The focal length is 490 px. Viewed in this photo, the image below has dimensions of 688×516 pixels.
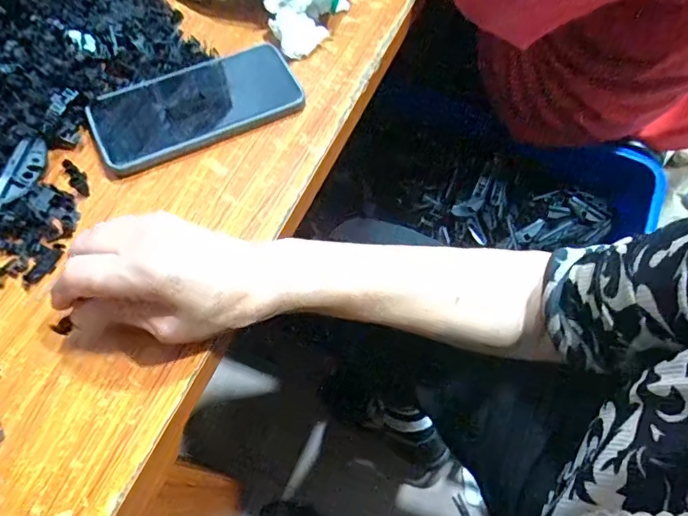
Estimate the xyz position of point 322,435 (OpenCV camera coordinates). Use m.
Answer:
(-0.035, 0.305, 0.842)

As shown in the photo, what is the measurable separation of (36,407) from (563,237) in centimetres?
70.9

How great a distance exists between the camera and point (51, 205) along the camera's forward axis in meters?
0.379

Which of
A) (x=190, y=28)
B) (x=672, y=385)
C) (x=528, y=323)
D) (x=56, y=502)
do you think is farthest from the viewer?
(x=190, y=28)

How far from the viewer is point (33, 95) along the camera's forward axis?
15.95 inches

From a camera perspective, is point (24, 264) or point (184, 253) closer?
point (184, 253)

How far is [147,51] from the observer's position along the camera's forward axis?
0.445 metres

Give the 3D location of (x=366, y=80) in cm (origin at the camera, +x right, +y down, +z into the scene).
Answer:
(2.1, -15.5, 43.7)

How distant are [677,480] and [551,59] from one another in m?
0.515

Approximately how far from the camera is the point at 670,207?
2.641ft

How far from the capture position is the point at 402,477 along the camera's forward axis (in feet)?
2.725

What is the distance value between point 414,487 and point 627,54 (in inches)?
28.14

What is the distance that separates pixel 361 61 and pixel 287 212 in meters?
0.171

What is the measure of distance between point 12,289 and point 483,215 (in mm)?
618

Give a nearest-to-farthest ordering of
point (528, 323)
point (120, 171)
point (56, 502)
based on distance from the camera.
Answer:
point (56, 502) < point (528, 323) < point (120, 171)

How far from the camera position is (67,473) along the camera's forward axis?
0.302 meters

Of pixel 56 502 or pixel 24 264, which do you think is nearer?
pixel 56 502

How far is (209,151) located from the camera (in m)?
0.406

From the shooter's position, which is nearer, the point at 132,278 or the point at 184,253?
the point at 132,278

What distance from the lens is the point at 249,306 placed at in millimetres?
303

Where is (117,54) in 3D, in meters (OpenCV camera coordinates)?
(-0.193, -0.174, 0.443)

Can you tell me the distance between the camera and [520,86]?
0.657 m

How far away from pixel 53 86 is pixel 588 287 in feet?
1.410
